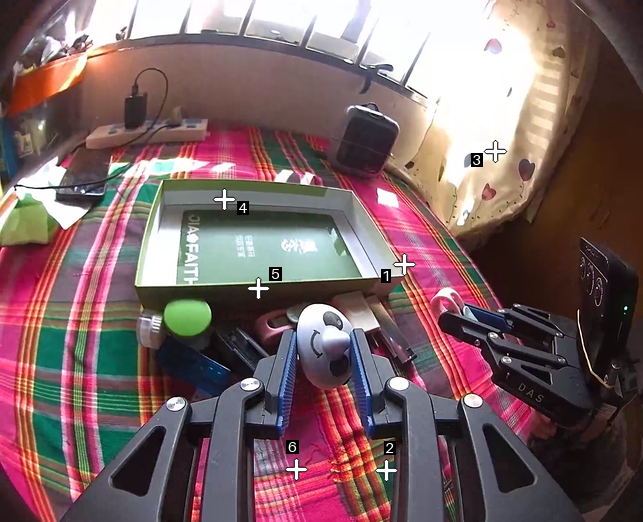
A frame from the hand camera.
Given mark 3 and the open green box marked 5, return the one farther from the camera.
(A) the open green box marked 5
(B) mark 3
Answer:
B
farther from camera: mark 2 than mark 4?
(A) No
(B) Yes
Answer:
A
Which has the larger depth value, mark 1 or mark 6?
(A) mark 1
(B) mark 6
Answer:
A
